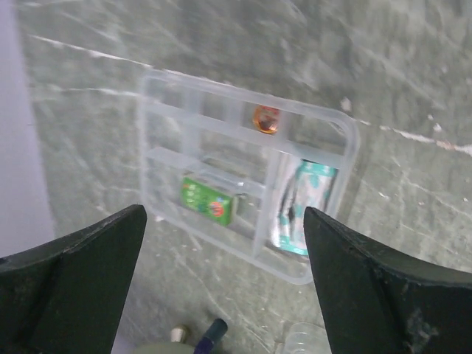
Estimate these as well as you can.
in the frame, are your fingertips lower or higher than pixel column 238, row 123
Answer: lower
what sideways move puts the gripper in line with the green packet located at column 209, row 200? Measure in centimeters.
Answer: left by 2.8 centimeters
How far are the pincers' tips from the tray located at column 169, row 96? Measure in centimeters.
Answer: ~19.0 centimeters
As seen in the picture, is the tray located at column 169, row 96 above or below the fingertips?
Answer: above
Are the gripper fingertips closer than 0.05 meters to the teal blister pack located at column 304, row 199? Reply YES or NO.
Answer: NO
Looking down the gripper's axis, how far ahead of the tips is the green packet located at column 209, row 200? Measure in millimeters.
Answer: ~82 millimeters
